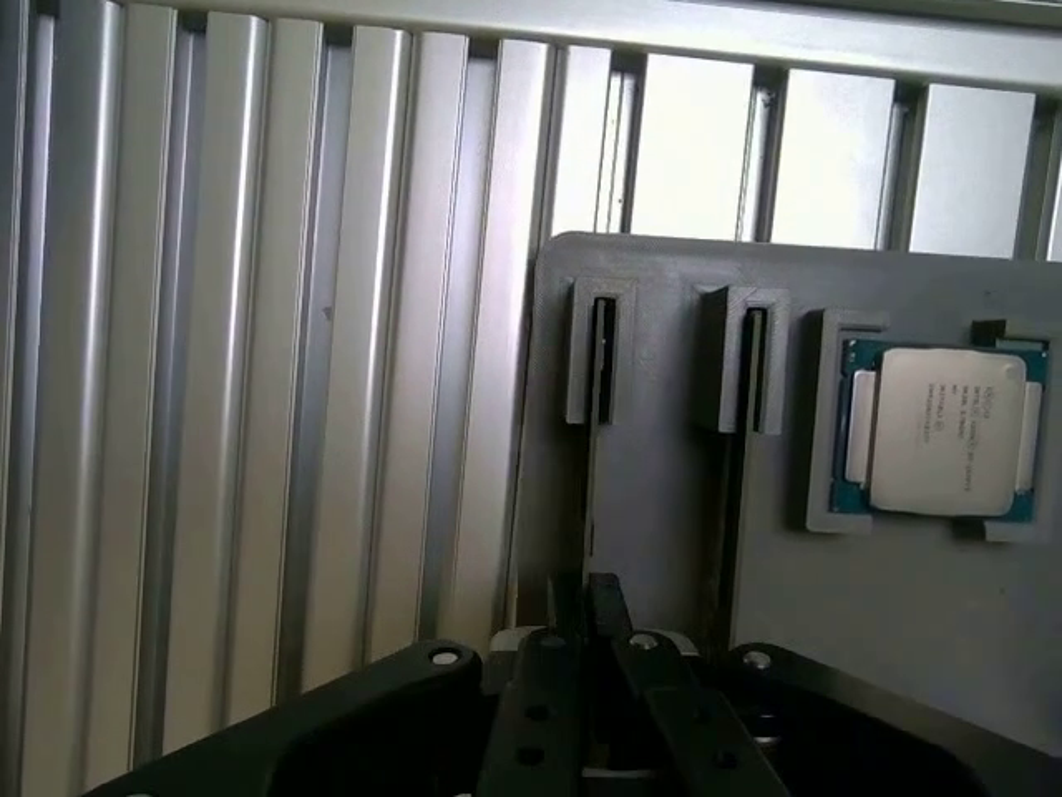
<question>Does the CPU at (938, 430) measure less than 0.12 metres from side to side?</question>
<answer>Yes.</answer>
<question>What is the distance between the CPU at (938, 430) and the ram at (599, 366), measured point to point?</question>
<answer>0.089 metres.</answer>
